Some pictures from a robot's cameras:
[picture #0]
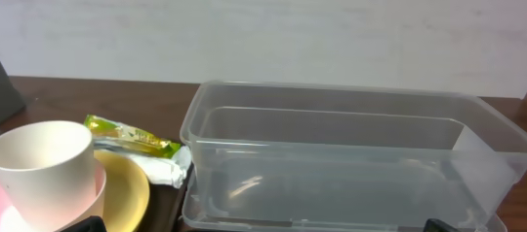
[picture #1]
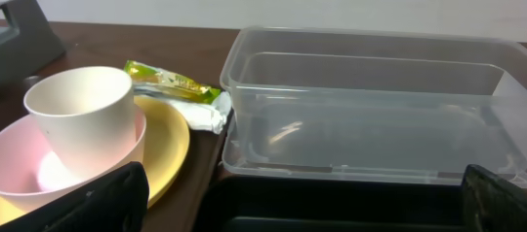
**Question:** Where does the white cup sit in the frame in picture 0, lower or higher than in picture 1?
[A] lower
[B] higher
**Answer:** [A]

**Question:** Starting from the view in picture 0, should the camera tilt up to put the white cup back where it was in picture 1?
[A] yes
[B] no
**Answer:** [B]

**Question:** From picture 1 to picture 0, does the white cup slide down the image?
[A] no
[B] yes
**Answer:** [B]

